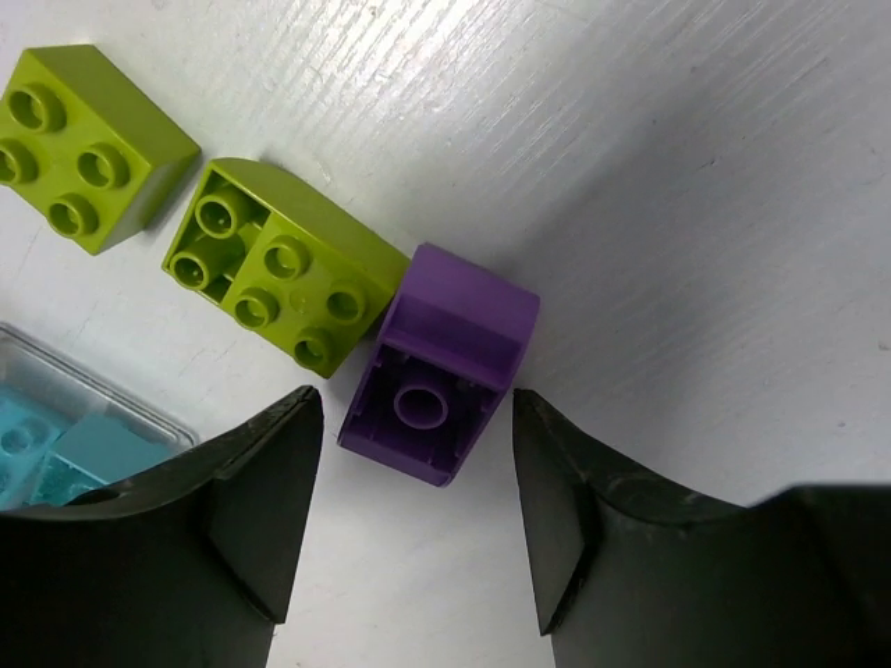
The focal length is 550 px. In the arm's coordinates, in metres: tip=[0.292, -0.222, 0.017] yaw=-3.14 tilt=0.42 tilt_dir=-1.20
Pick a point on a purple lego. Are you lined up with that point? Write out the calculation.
Purple lego: pixel (455, 330)
Spot straight below the gripper: (415, 400)
Gap right in the image ≈ 0.012 m
Gap up in the image ≈ 0.029 m
Image right, in the arm's axes = (cos(yaw), sin(yaw)) = (cos(-3.14), sin(-3.14)) = (-1.000, -0.002)
Image up, in the arm's axes = (-sin(yaw), cos(yaw)) = (0.002, -1.000)
Move = gap right × image right + gap up × image up = 0.012 × (-1.000, -0.002) + 0.029 × (0.002, -1.000) = (-0.012, -0.029) m
Target = tip + move = (0.292, -0.222) + (-0.012, -0.029) = (0.280, -0.251) m
Length of the move = √((-0.012)² + (-0.029)²) = 0.031 m
Lined up (within 0.02 m)? 0.031 ≥ 0.02, so no
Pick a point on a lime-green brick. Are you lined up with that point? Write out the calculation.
Lime-green brick: pixel (93, 156)
Spot straight below the gripper: (415, 400)
Gap right in the image ≈ -0.066 m
Gap up in the image ≈ 0.066 m
Image right, in the arm's axes = (cos(yaw), sin(yaw)) = (cos(-3.14), sin(-3.14)) = (-1.000, -0.002)
Image up, in the arm's axes = (-sin(yaw), cos(yaw)) = (0.002, -1.000)
Move = gap right × image right + gap up × image up = -0.066 × (-1.000, -0.002) + 0.066 × (0.002, -1.000) = (0.066, -0.066) m
Target = tip + move = (0.292, -0.222) + (0.066, -0.066) = (0.358, -0.288) m
Length of the move = √(0.066² + (-0.066)²) = 0.093 m
Lined up (within 0.02 m)? 0.093 ≥ 0.02, so no
